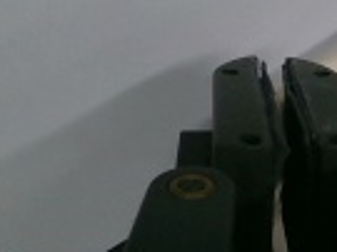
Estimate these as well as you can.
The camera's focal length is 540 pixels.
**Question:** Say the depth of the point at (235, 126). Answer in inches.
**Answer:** 3.4

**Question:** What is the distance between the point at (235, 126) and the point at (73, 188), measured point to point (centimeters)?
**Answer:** 3.7

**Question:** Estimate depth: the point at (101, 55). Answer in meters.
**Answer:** 0.111

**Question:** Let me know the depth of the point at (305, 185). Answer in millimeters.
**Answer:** 80

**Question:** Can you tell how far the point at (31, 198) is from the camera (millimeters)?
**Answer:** 105

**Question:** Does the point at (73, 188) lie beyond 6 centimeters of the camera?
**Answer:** Yes.

